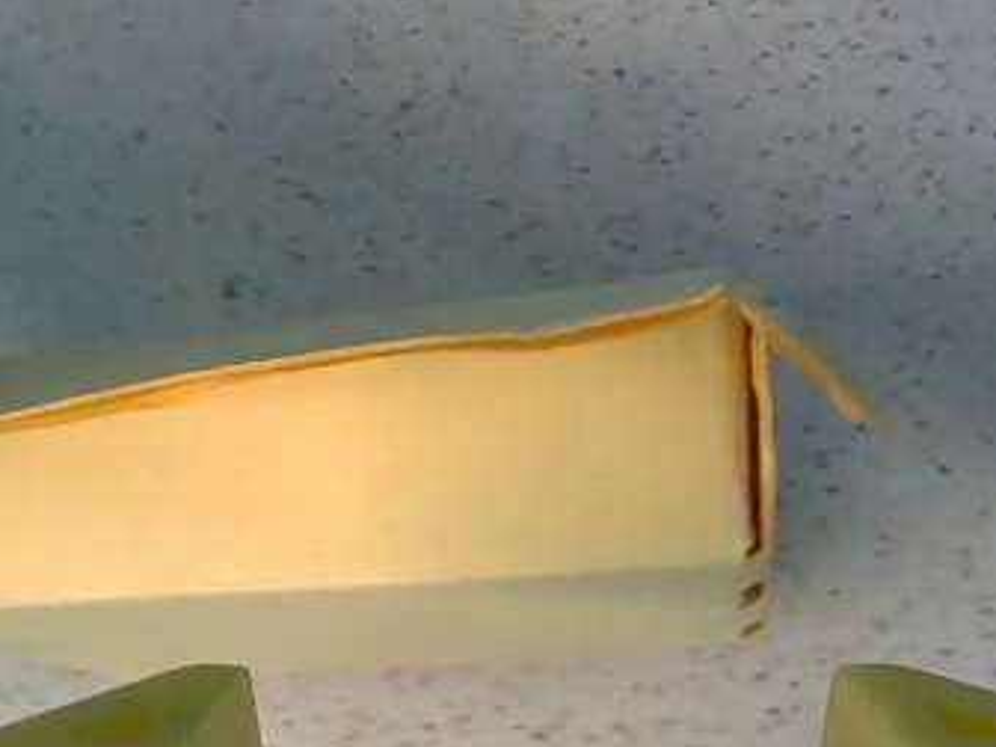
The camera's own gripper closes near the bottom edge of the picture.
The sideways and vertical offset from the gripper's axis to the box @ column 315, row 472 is 31 millimeters to the left and 24 millimeters down.
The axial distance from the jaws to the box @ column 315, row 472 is 68 millimeters.
